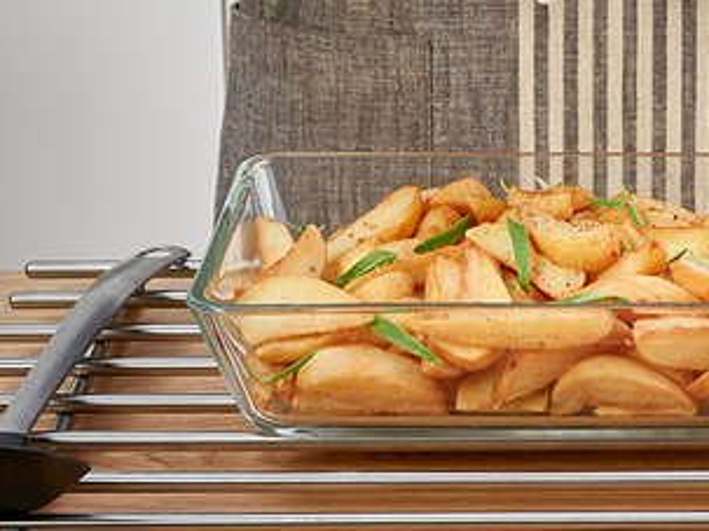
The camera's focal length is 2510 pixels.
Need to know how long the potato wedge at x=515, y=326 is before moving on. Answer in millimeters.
~82 millimeters.
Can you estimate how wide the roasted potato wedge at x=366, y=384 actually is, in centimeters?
~2.9 centimeters.
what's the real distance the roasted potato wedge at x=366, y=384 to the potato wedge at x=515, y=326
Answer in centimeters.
~7.0 centimeters.
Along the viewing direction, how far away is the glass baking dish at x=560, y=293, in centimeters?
~104.8 centimeters.
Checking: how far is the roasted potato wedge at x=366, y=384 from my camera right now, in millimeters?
~1015 millimeters.
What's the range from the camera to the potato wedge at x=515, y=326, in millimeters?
~993 millimeters.
